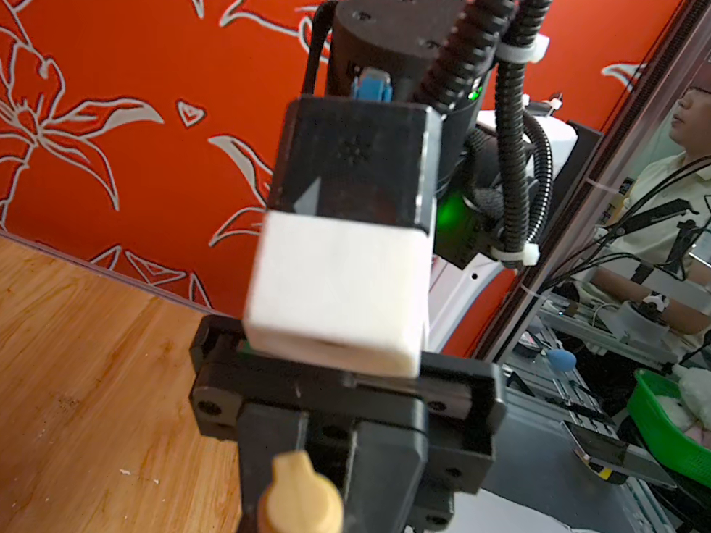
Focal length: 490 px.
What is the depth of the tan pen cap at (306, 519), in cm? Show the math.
Physical span ≈ 1.3 cm
Endpoints: (257, 519), (342, 519)
Span in the image = 342 − 257 = 85 px
Distance from the camera = focal length × physical span / span in the image = 490 × 1.3 / 85 = 7.5 cm
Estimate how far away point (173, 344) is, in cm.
67.3
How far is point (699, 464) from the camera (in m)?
1.024
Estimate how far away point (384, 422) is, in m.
0.157
